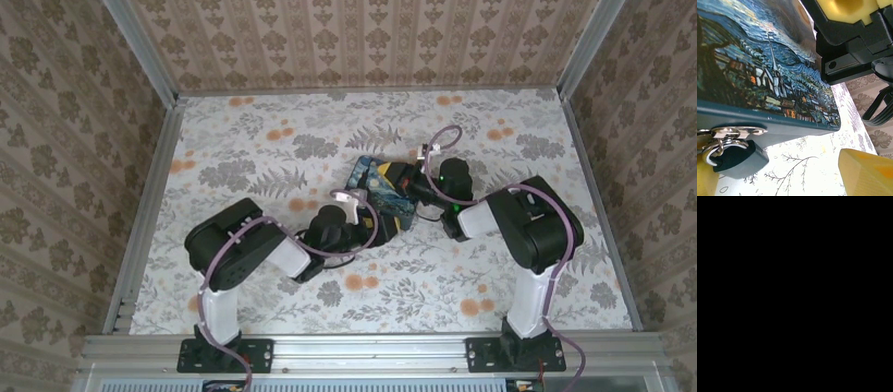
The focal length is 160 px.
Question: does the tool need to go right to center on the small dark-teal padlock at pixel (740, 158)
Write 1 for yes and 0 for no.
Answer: 0

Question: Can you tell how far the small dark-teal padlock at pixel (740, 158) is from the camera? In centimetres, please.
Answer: 8.1cm

